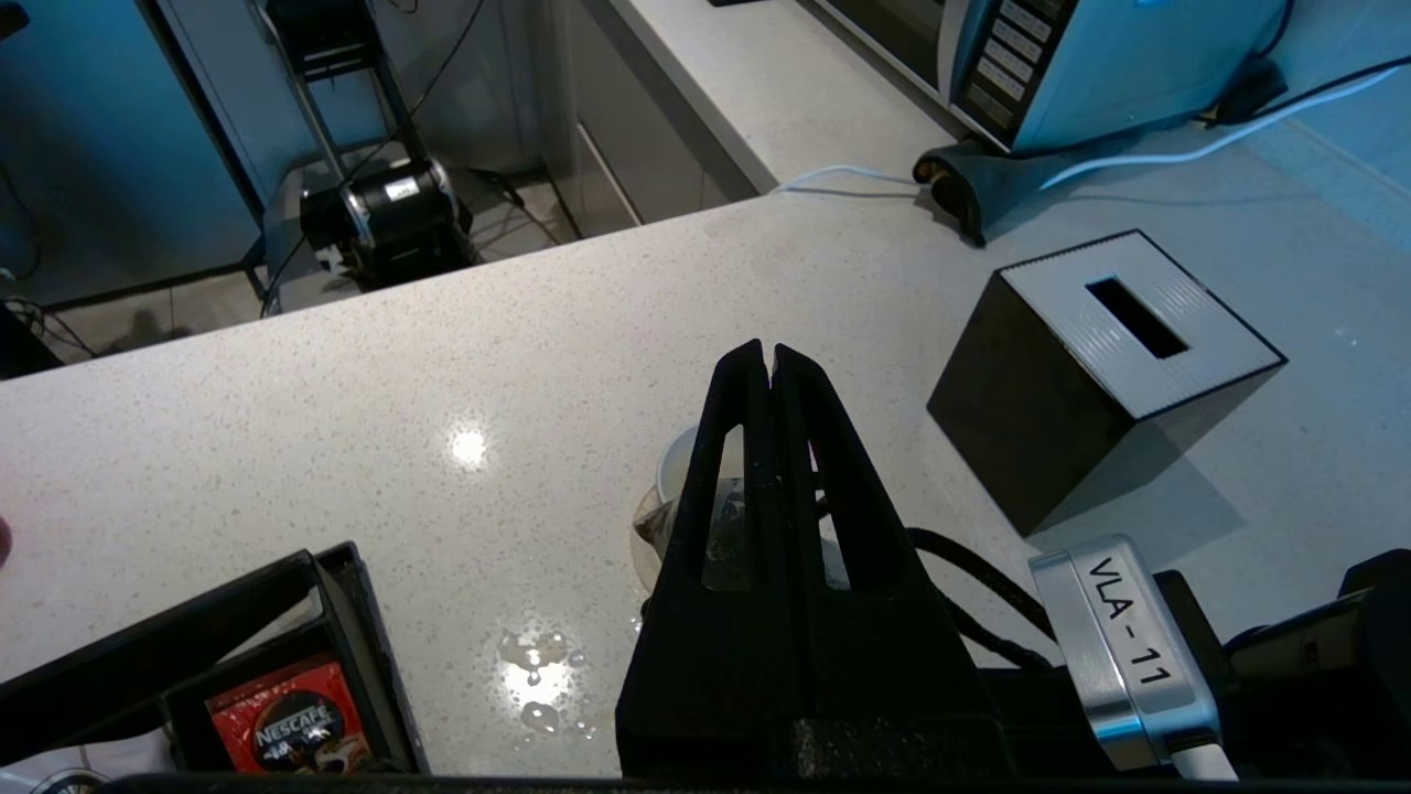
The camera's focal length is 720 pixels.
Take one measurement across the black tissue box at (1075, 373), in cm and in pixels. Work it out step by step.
Actual span ≈ 19.6 cm
Opposite edges: (970, 466), (1189, 275)
Span in pixels = √((1189 - 970)² + (466 - 275)²) = 291 px
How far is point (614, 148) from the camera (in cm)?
131.3
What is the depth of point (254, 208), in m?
1.614
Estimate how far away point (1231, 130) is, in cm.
85.6
